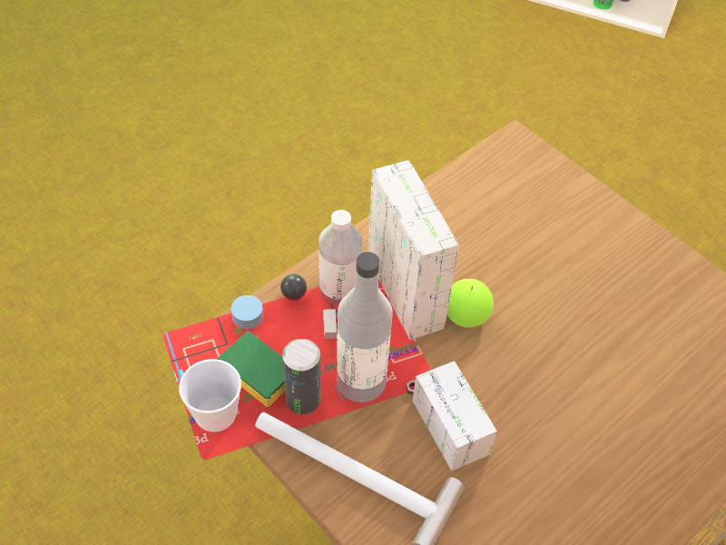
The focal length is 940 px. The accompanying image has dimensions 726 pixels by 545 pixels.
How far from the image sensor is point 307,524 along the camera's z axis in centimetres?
202.8

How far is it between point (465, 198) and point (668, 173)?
1234mm

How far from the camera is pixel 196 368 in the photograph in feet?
4.467

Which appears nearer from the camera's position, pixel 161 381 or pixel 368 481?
pixel 368 481

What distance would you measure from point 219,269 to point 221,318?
37.20 inches

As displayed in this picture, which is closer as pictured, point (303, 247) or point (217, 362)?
point (217, 362)

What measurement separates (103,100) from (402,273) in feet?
5.558

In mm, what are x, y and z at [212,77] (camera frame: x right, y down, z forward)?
(-461, -598, 2878)

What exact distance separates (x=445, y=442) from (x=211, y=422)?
0.336 meters

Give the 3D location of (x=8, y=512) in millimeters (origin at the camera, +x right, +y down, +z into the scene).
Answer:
(-765, 518, 2024)

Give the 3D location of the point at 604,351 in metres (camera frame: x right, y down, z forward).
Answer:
(0.385, 0.126, 1.491)

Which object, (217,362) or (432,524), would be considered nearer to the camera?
(432,524)

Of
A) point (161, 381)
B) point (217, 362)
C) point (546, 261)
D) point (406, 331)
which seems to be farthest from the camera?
point (161, 381)

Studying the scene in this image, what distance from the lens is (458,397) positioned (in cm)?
134.8

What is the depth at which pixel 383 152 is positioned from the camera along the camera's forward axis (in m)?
2.708

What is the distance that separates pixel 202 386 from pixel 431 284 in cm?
37.2

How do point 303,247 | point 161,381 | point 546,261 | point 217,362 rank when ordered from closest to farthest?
point 217,362
point 546,261
point 161,381
point 303,247

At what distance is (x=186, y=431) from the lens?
215.3cm

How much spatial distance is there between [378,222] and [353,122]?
1365mm

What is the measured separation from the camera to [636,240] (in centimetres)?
163.2

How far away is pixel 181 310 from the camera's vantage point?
2356 mm

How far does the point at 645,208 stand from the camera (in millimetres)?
2607

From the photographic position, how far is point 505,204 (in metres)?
1.672
